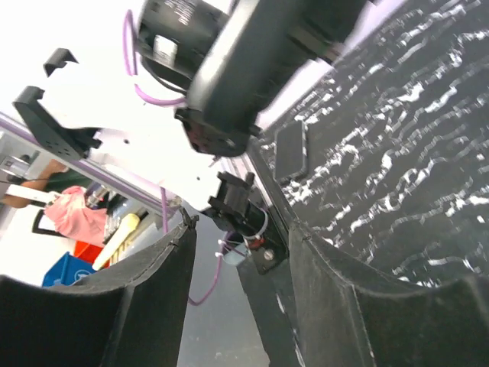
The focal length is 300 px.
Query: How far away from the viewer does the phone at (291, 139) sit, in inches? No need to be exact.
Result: 26 inches
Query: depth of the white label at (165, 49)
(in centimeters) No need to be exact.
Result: 22 centimeters
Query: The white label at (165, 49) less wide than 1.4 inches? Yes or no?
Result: yes
